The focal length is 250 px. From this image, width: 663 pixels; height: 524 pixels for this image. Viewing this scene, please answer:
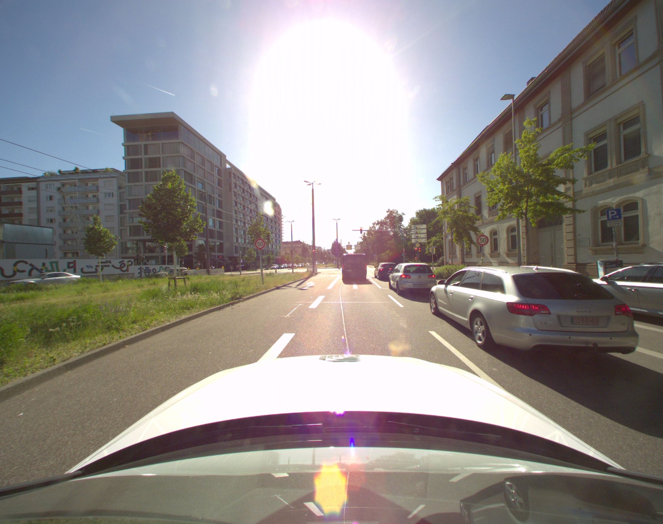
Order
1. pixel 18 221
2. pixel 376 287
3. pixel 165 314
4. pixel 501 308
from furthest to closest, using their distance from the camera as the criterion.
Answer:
pixel 18 221 > pixel 376 287 > pixel 165 314 > pixel 501 308

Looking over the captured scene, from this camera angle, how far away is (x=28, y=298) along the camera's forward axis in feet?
41.3

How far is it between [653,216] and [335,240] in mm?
61331

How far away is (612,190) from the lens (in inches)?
460

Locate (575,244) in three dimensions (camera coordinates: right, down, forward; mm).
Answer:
(13164, -863, 13644)

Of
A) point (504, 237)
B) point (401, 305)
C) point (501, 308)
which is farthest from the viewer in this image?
point (504, 237)

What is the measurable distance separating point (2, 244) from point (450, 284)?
60.0 metres

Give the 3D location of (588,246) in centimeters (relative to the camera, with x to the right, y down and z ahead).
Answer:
(1324, -73, 1302)

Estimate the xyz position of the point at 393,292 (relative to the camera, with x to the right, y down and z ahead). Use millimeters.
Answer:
(2836, 1562, 12240)

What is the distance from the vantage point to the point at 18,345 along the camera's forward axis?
13.3 ft

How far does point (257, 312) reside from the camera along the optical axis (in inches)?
304

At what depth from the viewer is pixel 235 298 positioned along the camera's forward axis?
383 inches

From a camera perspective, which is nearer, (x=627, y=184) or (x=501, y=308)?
(x=501, y=308)

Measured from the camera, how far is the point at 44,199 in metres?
64.0

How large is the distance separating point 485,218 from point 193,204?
23392mm

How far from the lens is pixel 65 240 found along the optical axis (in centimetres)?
6435

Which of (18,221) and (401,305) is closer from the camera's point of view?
(401,305)

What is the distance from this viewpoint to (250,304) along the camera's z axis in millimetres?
9161

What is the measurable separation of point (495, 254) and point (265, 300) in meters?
20.3

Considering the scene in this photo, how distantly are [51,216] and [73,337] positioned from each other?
9062cm

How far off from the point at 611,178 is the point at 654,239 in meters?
3.29

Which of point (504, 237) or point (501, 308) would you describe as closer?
point (501, 308)

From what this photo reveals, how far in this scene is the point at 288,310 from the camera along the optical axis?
309 inches
